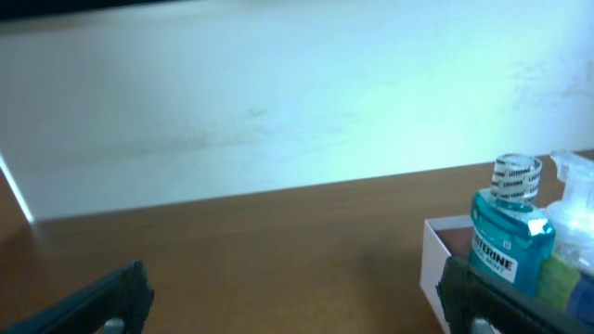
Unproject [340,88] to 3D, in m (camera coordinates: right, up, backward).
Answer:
(0.083, 0.155, -0.588)

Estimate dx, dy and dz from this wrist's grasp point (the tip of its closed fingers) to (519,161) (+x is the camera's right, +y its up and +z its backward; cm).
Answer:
(18.1, 3.9, -14.7)

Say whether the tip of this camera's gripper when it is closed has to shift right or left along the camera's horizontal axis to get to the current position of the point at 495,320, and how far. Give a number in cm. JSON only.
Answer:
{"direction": "right", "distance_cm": 4.8}

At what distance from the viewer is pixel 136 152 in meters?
0.61

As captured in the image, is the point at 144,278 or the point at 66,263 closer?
the point at 144,278

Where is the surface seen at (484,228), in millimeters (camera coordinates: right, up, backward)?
(169, -55, -270)

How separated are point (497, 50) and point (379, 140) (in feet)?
0.92

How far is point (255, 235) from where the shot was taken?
0.50 metres

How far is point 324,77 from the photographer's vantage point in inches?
22.78

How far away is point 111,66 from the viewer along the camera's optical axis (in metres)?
0.55

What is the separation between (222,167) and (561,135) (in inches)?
29.06

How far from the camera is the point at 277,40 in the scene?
1.807 feet

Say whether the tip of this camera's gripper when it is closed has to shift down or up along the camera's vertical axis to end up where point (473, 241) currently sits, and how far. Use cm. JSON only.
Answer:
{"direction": "down", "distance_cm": 4.0}

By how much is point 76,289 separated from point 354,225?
0.42m

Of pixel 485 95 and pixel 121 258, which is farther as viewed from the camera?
pixel 485 95

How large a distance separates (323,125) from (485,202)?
380 mm

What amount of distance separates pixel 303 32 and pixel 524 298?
557 millimetres

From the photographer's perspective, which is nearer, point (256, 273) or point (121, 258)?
point (256, 273)

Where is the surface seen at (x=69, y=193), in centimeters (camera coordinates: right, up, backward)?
(-48.4, -5.4, -63.2)

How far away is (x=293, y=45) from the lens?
55.6 centimetres

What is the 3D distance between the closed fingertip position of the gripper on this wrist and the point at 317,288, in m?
0.31

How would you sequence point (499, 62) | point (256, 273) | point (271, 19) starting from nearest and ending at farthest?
point (256, 273) < point (271, 19) < point (499, 62)

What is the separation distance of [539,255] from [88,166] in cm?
73.0

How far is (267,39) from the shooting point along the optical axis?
54.9cm

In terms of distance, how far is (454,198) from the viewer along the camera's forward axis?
0.54 metres

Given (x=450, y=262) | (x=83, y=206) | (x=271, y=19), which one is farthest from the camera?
(x=83, y=206)

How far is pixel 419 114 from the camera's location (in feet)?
2.02
